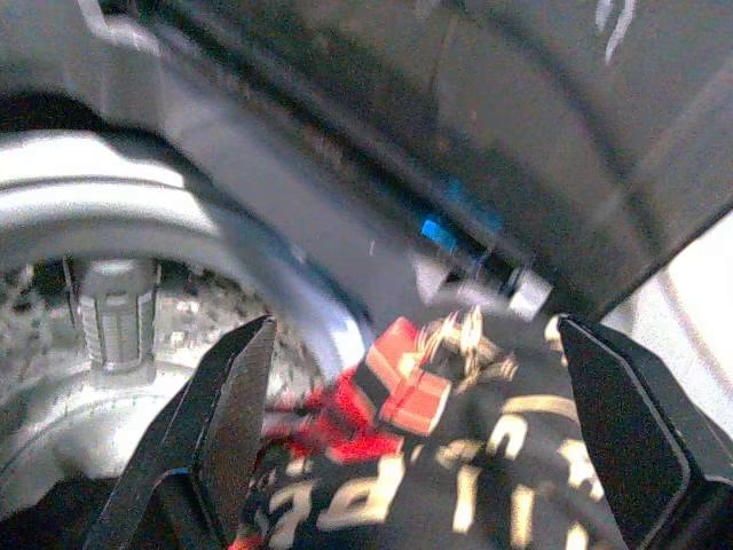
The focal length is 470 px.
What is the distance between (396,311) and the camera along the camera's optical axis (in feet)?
0.884

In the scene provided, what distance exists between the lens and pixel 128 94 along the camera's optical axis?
323 mm

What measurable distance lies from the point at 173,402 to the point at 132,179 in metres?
0.365

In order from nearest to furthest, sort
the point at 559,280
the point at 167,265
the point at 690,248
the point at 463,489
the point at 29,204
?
1. the point at 463,489
2. the point at 690,248
3. the point at 559,280
4. the point at 29,204
5. the point at 167,265

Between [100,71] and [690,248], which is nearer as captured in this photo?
[690,248]

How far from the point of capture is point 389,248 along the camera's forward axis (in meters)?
0.263

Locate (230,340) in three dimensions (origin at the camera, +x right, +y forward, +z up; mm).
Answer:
(-29, 96, -15)

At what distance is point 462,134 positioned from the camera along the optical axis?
0.771ft

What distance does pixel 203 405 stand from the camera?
77 millimetres

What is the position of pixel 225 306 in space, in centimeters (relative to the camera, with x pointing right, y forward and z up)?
(-16.7, 53.4, -4.3)

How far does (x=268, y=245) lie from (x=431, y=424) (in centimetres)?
29.0

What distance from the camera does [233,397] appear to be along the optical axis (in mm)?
84

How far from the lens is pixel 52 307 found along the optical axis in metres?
0.476

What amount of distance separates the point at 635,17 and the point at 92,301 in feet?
1.685

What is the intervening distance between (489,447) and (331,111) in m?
0.201

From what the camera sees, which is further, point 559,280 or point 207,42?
point 207,42

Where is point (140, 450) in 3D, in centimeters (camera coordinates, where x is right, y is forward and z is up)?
(-3.5, 7.1, -2.8)

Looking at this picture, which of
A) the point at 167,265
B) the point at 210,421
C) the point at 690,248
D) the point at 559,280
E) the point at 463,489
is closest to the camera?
the point at 210,421

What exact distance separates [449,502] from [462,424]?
2.8cm

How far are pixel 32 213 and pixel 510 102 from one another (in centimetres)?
36.1

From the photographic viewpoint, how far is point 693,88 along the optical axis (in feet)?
0.547

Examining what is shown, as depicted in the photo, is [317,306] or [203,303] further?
[203,303]

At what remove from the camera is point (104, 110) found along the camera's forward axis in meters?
0.334
